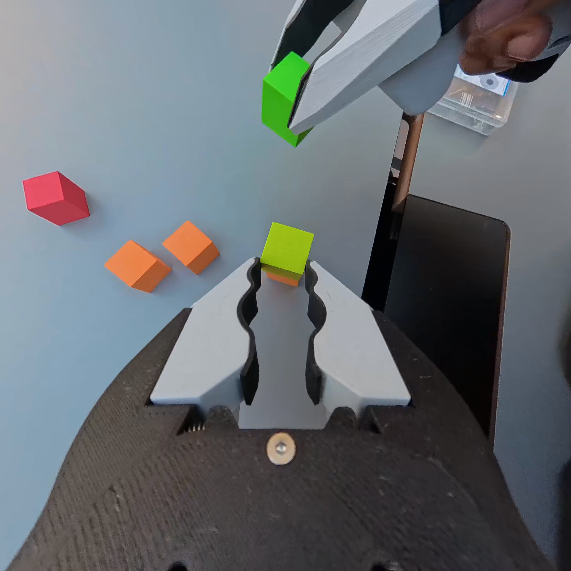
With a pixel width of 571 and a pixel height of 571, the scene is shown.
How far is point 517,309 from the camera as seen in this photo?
199 mm

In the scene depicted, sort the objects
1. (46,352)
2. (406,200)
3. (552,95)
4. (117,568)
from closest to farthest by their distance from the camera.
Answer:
(117,568) < (46,352) < (406,200) < (552,95)

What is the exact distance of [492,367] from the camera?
0.612 ft

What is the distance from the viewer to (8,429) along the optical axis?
0.530ft

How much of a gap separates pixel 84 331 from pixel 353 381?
0.201 m

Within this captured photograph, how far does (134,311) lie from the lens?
0.183 meters

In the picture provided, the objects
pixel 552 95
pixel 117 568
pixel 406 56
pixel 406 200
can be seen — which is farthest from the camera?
pixel 552 95

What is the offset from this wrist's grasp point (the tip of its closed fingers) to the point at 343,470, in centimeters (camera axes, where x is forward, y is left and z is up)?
(-10.5, -1.1, -5.1)

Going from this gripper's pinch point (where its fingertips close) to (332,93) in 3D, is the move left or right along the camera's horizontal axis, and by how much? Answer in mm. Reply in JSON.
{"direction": "right", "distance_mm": 20}

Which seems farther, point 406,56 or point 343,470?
point 406,56

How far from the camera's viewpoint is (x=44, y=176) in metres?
0.176

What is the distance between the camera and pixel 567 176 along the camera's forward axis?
229mm

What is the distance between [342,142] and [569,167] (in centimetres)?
22.1

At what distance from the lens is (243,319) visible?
9.2 centimetres

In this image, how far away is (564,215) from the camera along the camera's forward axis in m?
0.220

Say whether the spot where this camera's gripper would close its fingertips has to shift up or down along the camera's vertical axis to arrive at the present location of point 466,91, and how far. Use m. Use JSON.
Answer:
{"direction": "up", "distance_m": 0.166}

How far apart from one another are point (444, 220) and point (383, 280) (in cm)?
8.1

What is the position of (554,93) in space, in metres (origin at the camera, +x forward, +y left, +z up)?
(0.250, -0.281, 0.200)

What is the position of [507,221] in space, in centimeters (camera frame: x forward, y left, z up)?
(21.6, -20.0, 5.7)

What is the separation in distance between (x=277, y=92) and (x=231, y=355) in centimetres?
12.4

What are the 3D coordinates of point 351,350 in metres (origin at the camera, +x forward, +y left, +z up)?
(0.078, -0.022, -0.021)

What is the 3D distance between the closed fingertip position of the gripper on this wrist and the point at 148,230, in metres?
0.125

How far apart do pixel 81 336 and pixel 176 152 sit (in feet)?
0.558

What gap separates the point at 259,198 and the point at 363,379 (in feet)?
0.591

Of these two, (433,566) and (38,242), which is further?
(38,242)

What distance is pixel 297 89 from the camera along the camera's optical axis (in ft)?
0.356

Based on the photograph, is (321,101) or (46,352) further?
(46,352)
